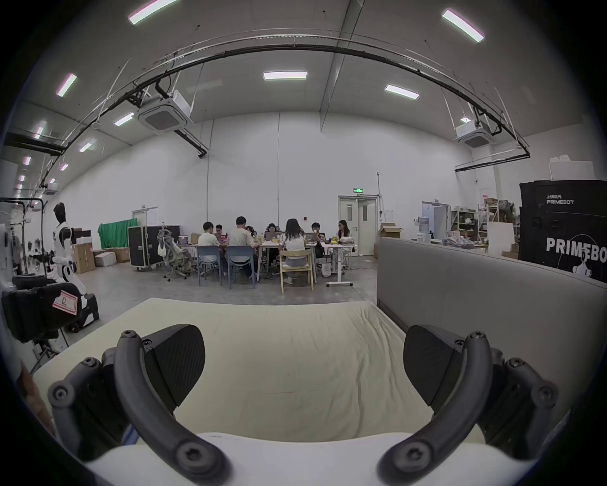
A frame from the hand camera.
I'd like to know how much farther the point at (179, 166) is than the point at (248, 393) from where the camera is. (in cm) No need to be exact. 498 cm
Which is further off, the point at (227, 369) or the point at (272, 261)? the point at (272, 261)
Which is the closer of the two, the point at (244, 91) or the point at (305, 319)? the point at (305, 319)
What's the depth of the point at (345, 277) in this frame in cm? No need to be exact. 388 cm
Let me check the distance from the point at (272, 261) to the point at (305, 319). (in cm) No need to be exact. 363 cm
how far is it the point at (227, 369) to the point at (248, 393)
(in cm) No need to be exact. 17 cm
